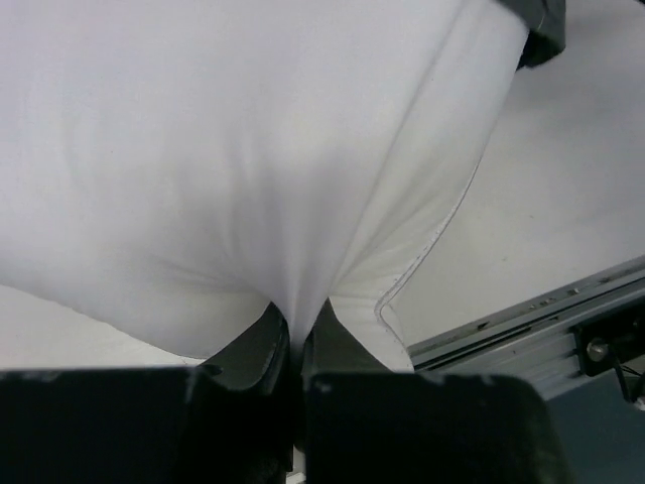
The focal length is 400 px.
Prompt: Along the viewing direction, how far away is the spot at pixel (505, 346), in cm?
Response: roughly 46.5 cm

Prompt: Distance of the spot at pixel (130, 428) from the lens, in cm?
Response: roughly 3.1 cm

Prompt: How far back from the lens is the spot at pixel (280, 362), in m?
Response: roughly 0.081 m

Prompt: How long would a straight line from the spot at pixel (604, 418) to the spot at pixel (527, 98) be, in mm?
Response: roughly 411 mm

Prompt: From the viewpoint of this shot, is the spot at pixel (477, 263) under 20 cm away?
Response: no

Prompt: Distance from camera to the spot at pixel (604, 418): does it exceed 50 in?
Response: no

